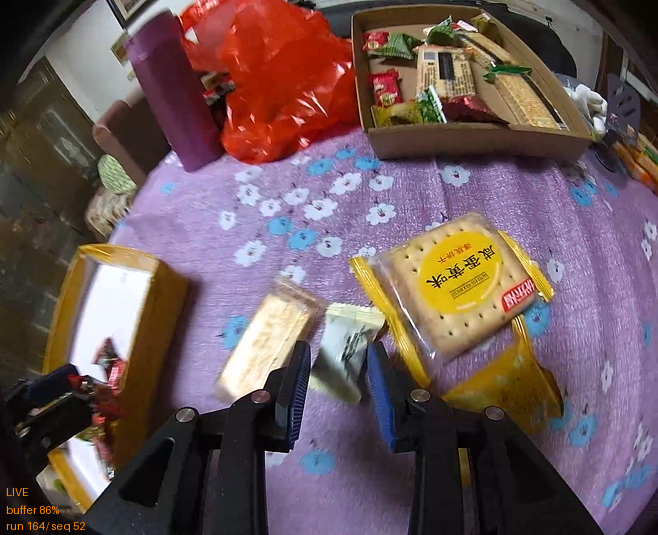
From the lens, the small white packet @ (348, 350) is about 12.7 cm away.
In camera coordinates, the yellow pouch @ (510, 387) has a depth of 8.7 cm.
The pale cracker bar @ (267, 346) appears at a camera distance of 14.1 cm.
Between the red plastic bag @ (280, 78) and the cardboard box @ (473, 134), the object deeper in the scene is the red plastic bag.
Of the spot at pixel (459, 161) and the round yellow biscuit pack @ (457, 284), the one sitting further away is the spot at pixel (459, 161).
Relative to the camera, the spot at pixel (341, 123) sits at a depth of 21.3 cm.
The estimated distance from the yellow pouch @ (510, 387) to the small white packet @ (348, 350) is 8.4 cm.
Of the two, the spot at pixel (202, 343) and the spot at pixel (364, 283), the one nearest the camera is the spot at pixel (364, 283).
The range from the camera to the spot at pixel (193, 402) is 14.7 cm.
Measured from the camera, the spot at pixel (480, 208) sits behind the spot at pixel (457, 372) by 3.3 cm.
